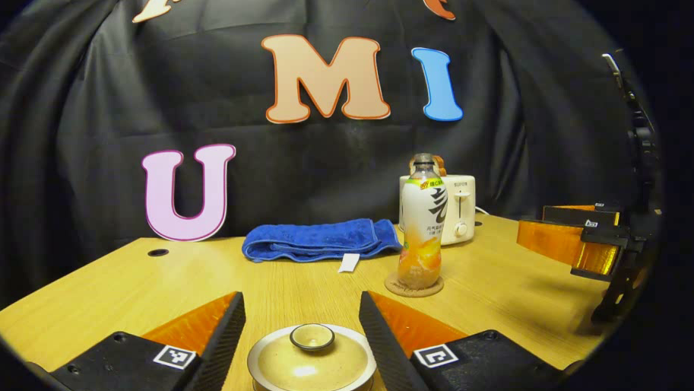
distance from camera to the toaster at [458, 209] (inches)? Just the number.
18.2
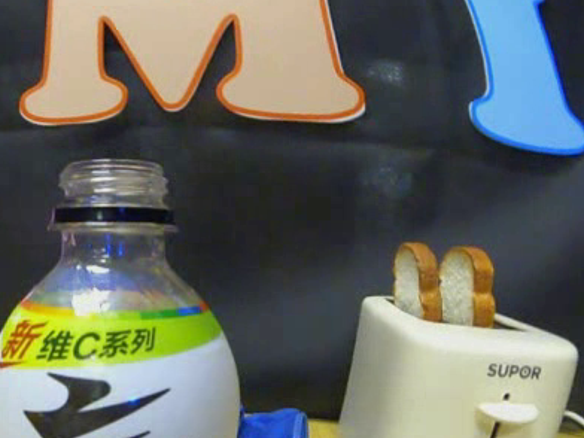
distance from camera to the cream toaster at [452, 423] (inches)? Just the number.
9.9
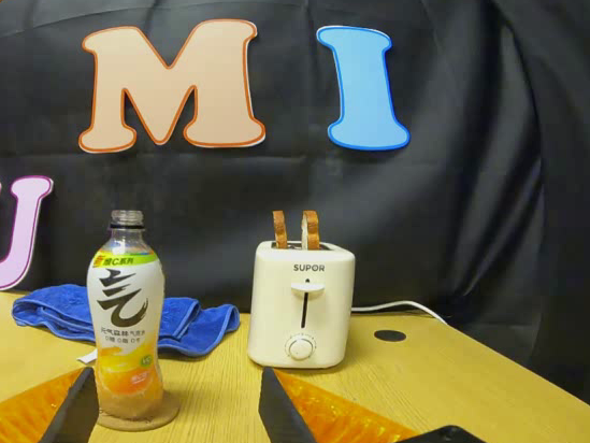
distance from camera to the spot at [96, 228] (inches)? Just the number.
25.1
